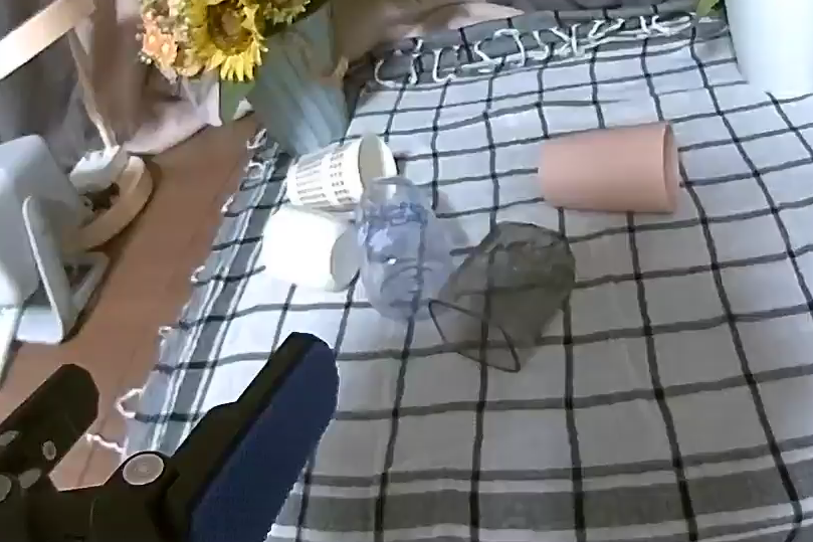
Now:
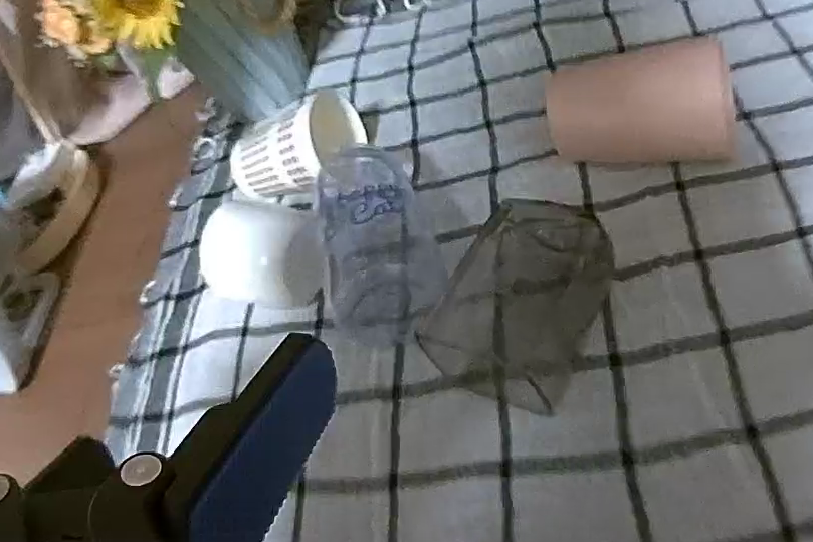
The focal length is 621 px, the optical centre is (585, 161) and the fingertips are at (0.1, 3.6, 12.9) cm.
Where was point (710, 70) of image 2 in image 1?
[665, 149]
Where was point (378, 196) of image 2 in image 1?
[410, 208]
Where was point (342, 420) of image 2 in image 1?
[362, 373]
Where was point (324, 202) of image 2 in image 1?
[365, 214]
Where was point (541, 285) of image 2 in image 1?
[520, 288]
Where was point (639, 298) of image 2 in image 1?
[590, 301]
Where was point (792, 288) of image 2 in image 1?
[703, 302]
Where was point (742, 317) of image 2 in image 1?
[663, 318]
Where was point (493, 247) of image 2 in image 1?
[487, 259]
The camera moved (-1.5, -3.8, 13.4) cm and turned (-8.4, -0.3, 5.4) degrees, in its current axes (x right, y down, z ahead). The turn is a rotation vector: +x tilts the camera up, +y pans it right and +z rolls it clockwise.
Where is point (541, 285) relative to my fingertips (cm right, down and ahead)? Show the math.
Match in image 1: (520, 288)
Lens distortion: small
Corrected for the turn = (520, 288) rotated by (8.4, 0.3, -5.4) degrees = (532, 201)
Parallax in y = 201 - 285 = -84 px
Pixels from centre = 201 - 161 = 40 px
Depth = (focal length * move down - pixels from centre * move ahead) / parallax = (621 * (-3.8) - 40 * 13.4) / (-84) = (-2359.8 - 536) / (-84) = -2895.8 / (-84) = 34.5 cm
Right of the camera = (x - centre x) * depth / focal length = (541 - 585) * 34.5 / 621 = -2.4 cm
Down from the camera = (y - centre y) * depth / focal length = (285 - 161) * 34.5 / 621 = 6.9 cm
From the fingertips = (right, down, depth) - fingertips = (-2.4, 6.9, 34.5) - (0.1, 3.6, 12.9) = (-2.5, 3.3, 21.6) cm
If I closed now, would that point be between the fingertips? no
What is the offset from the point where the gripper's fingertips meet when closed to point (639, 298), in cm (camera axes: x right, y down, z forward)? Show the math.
Match in image 1: (590, 301)
Lens distortion: small
Corrected for the turn = (590, 301) rotated by (8.4, 0.3, -5.4) degrees = (602, 207)
Parallax in y = 207 - 298 = -91 px
Pixels from centre = 207 - 161 = 46 px
Depth = (focal length * move down - pixels from centre * move ahead) / parallax = (621 * (-3.8) - 46 * 13.4) / (-91) = (-2359.8 - 616.4) / (-91) = -2976.2 / (-91) = 32.7 cm
Right of the camera = (x - centre x) * depth / focal length = (639 - 585) * 32.7 / 621 = 2.8 cm
Down from the camera = (y - centre y) * depth / focal length = (298 - 161) * 32.7 / 621 = 7.2 cm
From the fingertips = (right, down, depth) - fingertips = (2.8, 7.2, 32.7) - (0.1, 3.6, 12.9) = (2.7, 3.6, 19.8) cm
If I closed now, would that point be between the fingertips? no
